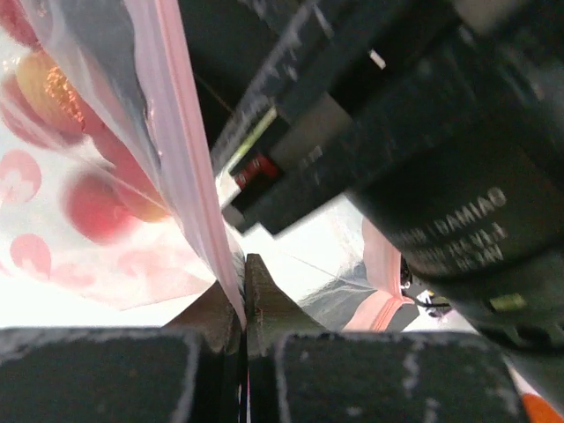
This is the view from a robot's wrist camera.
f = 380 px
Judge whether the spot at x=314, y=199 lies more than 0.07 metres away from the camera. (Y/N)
Y
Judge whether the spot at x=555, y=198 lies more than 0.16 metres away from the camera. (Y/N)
N
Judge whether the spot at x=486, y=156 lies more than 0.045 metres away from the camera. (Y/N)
Y
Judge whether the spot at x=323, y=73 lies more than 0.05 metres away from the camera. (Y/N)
Y
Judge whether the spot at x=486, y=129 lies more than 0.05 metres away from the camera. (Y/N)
Y
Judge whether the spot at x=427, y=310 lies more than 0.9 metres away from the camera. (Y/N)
N
